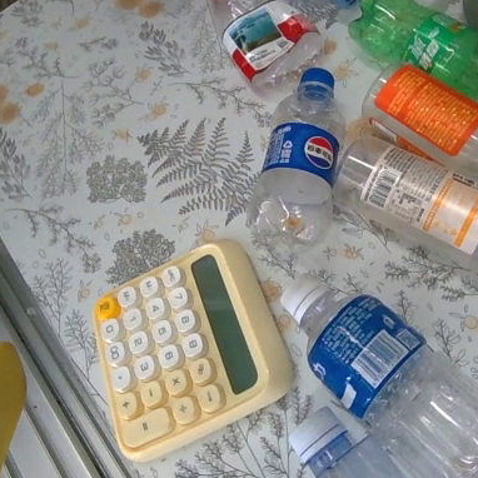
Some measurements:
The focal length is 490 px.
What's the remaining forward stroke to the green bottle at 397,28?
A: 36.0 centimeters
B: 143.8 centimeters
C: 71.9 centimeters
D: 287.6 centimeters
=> A
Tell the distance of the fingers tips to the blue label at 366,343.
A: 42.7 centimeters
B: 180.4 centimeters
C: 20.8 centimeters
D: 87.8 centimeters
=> C
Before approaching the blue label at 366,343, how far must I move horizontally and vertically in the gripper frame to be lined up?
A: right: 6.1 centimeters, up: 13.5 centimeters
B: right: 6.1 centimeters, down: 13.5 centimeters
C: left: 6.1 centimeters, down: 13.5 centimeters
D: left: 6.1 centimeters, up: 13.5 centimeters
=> B
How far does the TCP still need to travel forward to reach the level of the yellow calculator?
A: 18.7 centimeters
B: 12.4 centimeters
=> A
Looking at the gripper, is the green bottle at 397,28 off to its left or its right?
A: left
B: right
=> B
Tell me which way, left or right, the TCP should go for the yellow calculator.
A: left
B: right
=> A
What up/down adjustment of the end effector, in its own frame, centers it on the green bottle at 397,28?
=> Up: 1.1 centimeters
